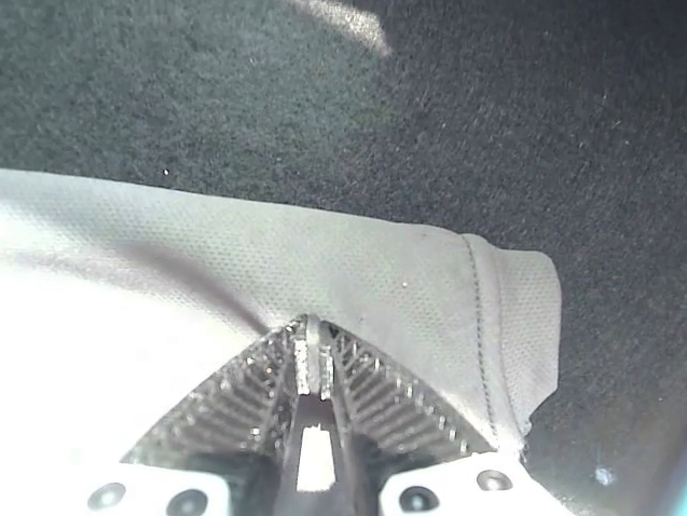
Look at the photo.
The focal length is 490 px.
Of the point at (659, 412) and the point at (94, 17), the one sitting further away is the point at (659, 412).
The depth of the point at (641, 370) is 17.8 centimeters.
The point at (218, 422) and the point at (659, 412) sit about 16.5 centimeters from each other.
